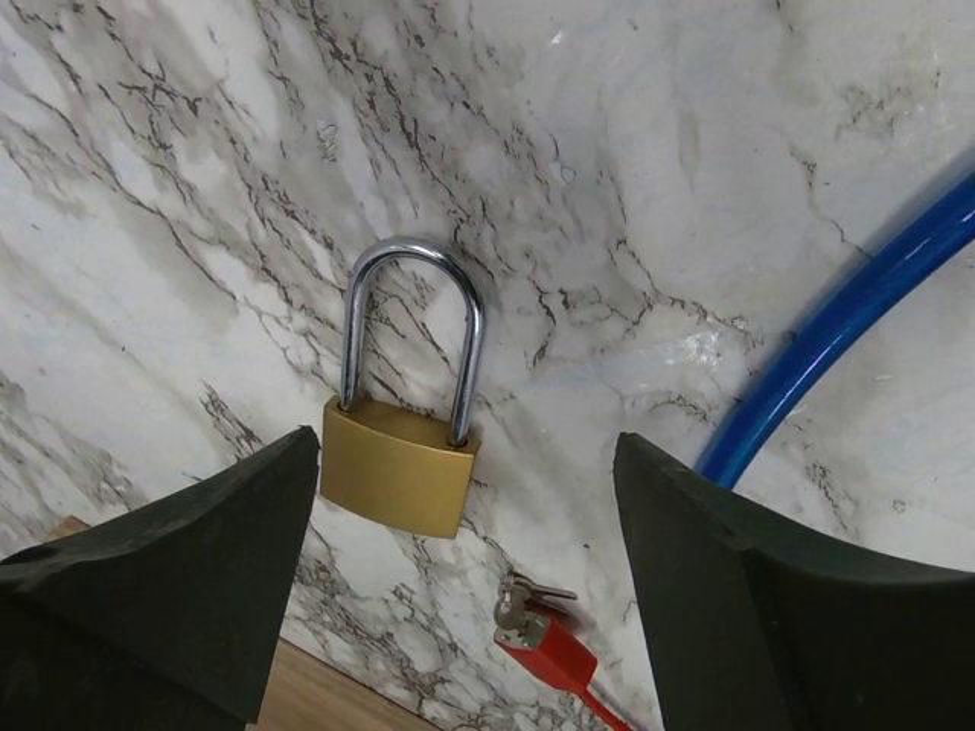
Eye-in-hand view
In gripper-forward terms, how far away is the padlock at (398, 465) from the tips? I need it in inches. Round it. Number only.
1
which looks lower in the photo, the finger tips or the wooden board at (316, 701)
the wooden board at (316, 701)
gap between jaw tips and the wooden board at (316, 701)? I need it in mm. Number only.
256
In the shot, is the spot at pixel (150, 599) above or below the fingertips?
below
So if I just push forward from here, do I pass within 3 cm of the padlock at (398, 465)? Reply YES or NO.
NO
